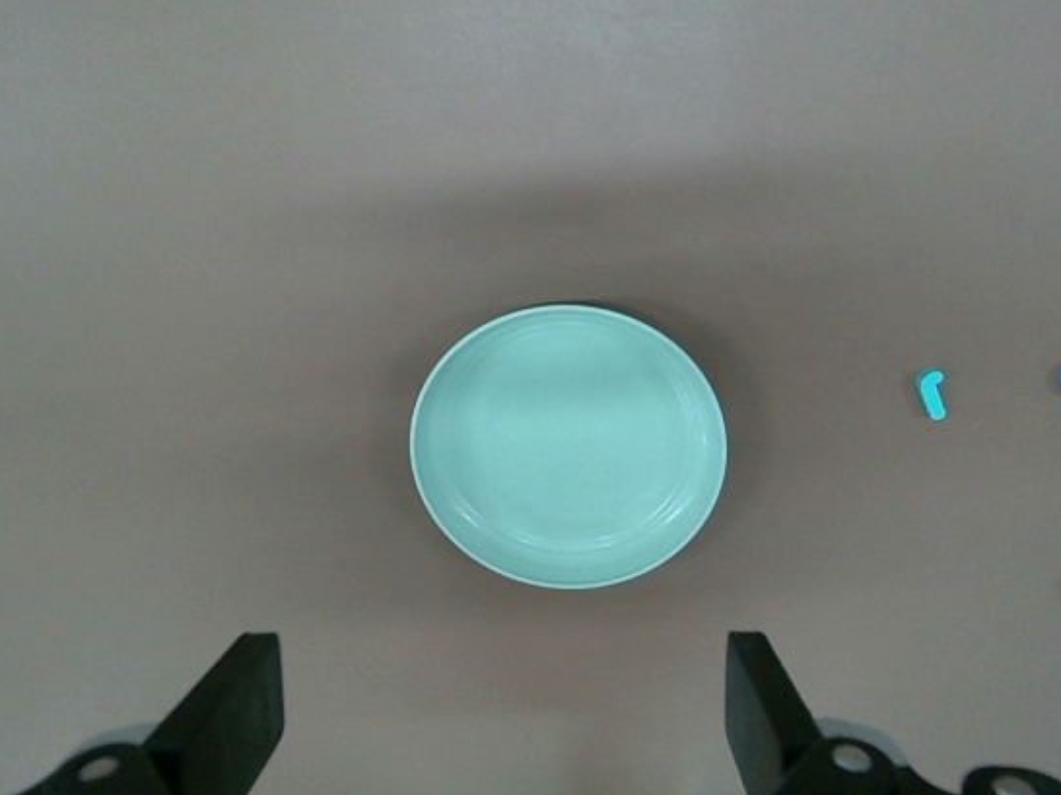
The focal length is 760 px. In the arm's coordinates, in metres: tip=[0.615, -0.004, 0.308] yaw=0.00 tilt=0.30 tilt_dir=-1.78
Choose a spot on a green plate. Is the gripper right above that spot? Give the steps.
Green plate: at (568, 432)
Going straight down, the gripper lands at: (568, 270)
Offset right in the image ≈ -0.001 m
Offset up in the image ≈ -0.106 m
Image right, in the arm's axes = (cos(yaw), sin(yaw)) = (cos(0.00), sin(0.00)) = (1.000, 0.000)
Image up, in the arm's axes = (-sin(yaw), cos(yaw)) = (0.000, 1.000)
Move = offset right × image right + offset up × image up = -0.001 × (1.000, 0.000) + (-0.106) × (0.000, 1.000) = (-0.001, -0.106) m
Target = tip + move = (0.615, -0.004) + (-0.001, -0.106) = (0.614, -0.110) m
Distance to move = √((-0.001)² + (-0.106)²) = 0.106 m
Lined up (within 0.02 m)? 0.106 ≥ 0.02, so no
